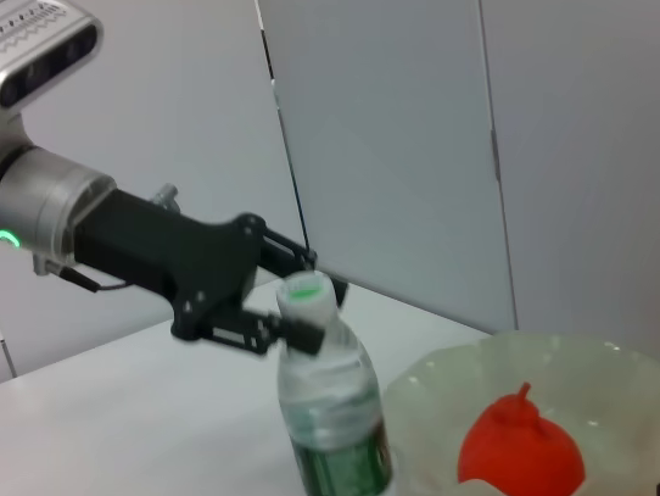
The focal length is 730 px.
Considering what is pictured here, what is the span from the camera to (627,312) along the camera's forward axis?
591mm

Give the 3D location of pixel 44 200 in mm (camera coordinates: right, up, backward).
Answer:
(-156, 26, -414)

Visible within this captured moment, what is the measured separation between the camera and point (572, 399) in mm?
577

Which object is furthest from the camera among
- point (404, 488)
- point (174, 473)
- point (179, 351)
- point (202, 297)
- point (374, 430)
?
point (179, 351)

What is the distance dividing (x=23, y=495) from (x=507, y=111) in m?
0.522

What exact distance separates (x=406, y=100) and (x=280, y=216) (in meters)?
0.326

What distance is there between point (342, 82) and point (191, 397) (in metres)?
0.383

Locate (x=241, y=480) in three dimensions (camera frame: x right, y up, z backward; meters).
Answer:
(-0.070, -0.184, -0.589)

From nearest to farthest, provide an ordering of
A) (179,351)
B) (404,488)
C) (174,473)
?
(404,488) → (174,473) → (179,351)

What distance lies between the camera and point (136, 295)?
3.102 feet

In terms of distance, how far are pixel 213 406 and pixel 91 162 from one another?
0.347 m

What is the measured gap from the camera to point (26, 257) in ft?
2.859

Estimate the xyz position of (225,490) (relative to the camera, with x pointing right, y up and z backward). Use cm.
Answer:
(-8.1, -18.9, -58.0)

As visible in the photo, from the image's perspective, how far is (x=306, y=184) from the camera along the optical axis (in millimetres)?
998

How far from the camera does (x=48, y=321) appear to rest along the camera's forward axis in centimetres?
89.9

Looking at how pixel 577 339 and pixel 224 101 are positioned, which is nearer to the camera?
pixel 577 339

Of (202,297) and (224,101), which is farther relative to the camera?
(224,101)

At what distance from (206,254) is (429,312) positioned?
1.483ft

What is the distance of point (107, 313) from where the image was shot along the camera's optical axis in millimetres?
932

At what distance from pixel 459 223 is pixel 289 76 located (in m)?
0.331

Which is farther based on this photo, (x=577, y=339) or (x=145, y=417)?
(x=145, y=417)

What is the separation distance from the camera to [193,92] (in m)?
0.928

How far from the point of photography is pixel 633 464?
1.661ft
